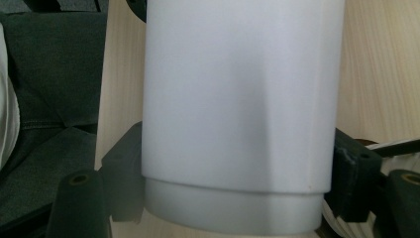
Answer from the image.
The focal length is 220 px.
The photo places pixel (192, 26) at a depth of 6.5 centimetres.
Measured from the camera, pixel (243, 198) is 6.4 centimetres away.
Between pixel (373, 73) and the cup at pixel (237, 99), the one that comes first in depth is the cup at pixel (237, 99).
